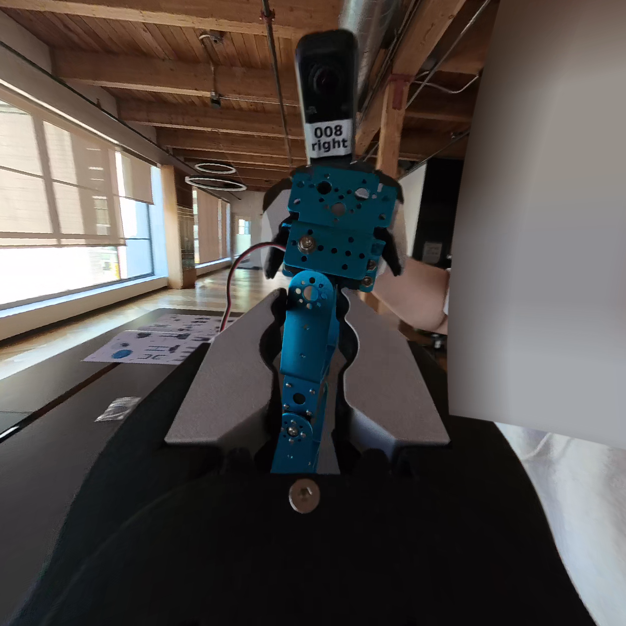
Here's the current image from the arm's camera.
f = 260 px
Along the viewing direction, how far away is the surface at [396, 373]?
0.3 feet
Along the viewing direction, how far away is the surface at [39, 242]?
11.8 feet
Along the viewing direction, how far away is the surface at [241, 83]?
11.2 feet
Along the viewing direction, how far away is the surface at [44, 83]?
10.3 feet
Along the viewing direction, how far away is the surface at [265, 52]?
10.0 feet
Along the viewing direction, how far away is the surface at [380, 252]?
0.5 feet
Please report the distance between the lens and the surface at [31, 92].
9.9 feet
